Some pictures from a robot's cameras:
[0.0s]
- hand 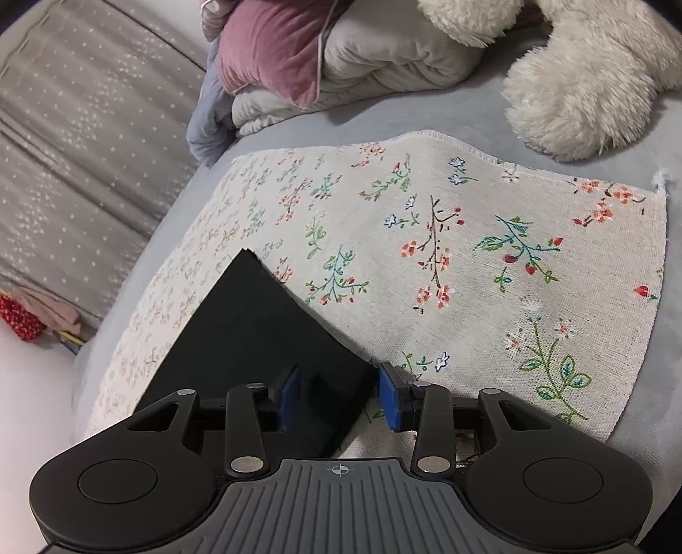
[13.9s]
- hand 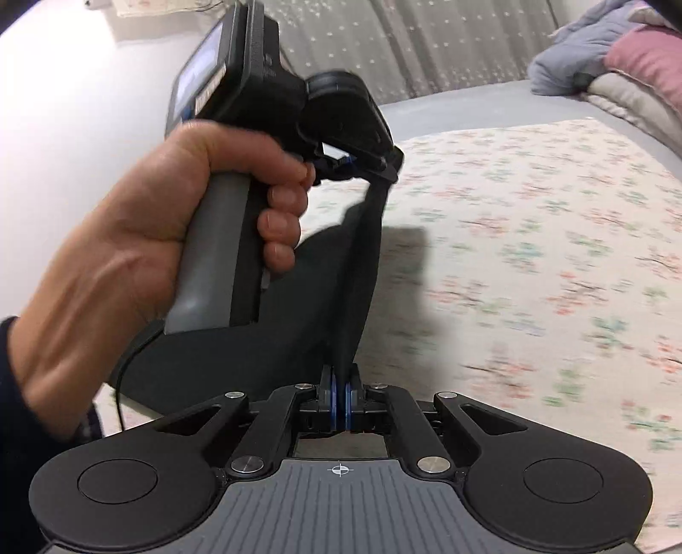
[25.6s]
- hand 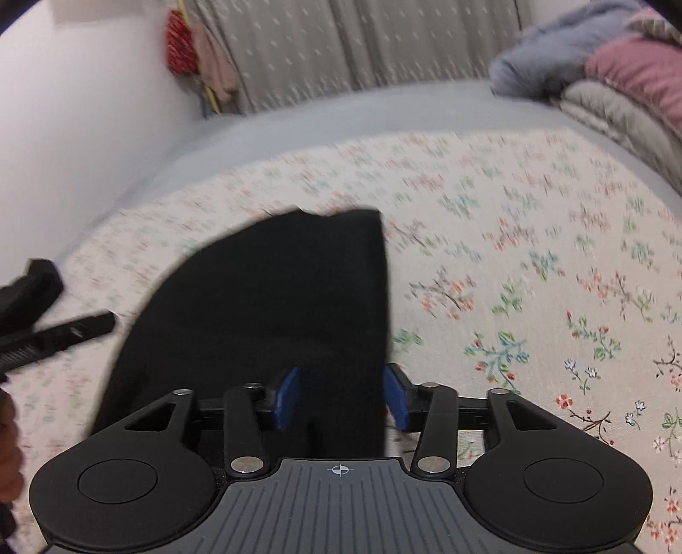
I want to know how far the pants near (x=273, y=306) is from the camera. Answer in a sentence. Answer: The pants near (x=273, y=306) sit 0.255 m from the camera.
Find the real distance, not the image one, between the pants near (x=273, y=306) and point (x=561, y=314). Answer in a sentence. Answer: The Euclidean distance from the pants near (x=273, y=306) to point (x=561, y=314) measures 0.220 m.
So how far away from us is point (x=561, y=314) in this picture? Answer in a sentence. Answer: The range from the camera to point (x=561, y=314) is 0.186 m.
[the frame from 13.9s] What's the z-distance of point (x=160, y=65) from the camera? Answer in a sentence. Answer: The distance from the camera to point (x=160, y=65) comes out to 1.350 m.
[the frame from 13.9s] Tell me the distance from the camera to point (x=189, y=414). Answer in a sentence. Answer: The distance from the camera to point (x=189, y=414) comes out to 0.073 m.
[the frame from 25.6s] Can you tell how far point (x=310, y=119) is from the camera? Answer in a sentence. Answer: From where the picture was taken, point (x=310, y=119) is about 0.814 m away.
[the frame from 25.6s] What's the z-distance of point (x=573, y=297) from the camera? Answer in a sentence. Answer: Relative to the camera, point (x=573, y=297) sits at a depth of 0.193 m.
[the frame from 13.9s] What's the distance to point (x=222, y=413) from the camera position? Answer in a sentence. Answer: Seen from the camera, point (x=222, y=413) lies at a depth of 0.074 m.
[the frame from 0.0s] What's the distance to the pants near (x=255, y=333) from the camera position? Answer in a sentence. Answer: The pants near (x=255, y=333) appear at a camera distance of 0.212 m.
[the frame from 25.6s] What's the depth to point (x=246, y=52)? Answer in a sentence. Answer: The depth of point (x=246, y=52) is 1.660 m.
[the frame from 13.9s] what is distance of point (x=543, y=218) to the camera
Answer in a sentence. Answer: Relative to the camera, point (x=543, y=218) sits at a depth of 0.284 m.
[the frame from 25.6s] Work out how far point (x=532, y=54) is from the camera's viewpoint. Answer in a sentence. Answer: Point (x=532, y=54) has a depth from the camera of 0.490 m.
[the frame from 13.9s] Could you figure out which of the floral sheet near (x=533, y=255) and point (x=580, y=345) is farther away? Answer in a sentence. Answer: Comparing point (x=580, y=345) and the floral sheet near (x=533, y=255), the more distant object is the floral sheet near (x=533, y=255).
